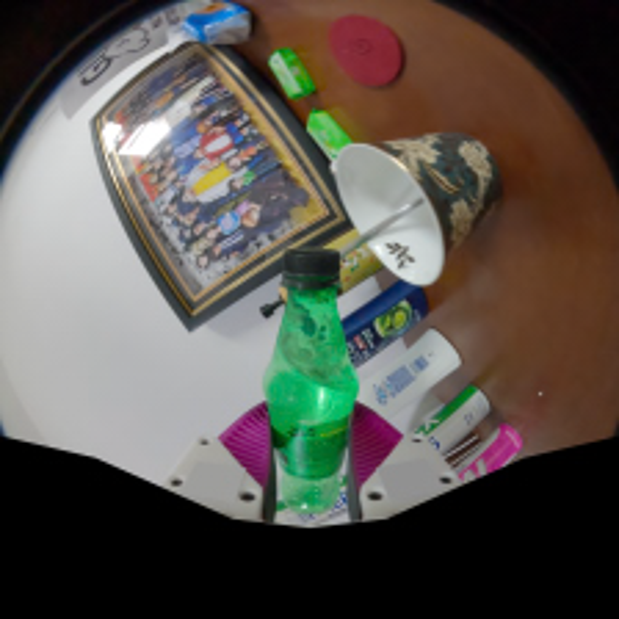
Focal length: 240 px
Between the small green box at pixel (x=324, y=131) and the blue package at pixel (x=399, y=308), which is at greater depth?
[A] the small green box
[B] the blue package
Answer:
[B]
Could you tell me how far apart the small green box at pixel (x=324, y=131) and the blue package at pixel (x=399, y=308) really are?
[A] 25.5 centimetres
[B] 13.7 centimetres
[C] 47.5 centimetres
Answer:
[A]
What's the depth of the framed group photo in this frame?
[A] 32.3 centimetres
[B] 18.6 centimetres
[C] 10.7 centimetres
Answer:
[A]
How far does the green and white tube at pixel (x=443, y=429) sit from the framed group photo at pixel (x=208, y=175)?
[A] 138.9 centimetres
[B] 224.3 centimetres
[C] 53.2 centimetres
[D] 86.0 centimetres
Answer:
[C]
